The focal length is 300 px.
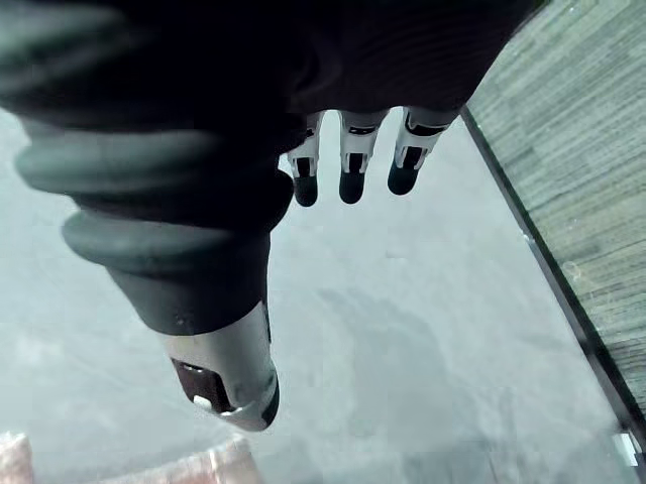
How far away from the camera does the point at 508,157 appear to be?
67.4 cm

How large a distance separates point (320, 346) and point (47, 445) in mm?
157

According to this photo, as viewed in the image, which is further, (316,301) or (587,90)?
(587,90)

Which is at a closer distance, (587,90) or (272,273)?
(272,273)

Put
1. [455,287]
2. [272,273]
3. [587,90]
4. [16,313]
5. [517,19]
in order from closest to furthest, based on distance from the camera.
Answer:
[517,19] < [16,313] < [272,273] < [455,287] < [587,90]

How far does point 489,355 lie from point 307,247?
25.2 centimetres

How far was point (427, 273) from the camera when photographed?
35.0cm

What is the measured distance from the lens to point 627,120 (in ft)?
1.664

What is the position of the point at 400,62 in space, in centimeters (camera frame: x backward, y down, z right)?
(-6.4, -4.1, 1.8)

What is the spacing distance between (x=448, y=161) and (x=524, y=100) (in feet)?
0.969

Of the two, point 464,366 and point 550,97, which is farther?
point 550,97

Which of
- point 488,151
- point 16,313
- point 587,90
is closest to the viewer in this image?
point 16,313

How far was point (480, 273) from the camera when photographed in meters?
0.420

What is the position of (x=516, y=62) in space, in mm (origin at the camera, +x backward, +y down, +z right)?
(-673, -433, 450)

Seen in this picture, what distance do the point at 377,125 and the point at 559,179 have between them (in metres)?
0.642

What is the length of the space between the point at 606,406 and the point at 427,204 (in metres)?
0.425

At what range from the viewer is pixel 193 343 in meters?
0.060

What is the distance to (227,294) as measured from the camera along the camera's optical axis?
2.24 inches

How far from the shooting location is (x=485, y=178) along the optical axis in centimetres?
61.0

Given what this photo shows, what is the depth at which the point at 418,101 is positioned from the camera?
0.268 feet

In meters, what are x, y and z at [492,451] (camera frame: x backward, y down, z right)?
(-0.283, 0.184, 0.166)

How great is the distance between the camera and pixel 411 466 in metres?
0.230

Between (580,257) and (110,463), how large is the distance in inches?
28.14
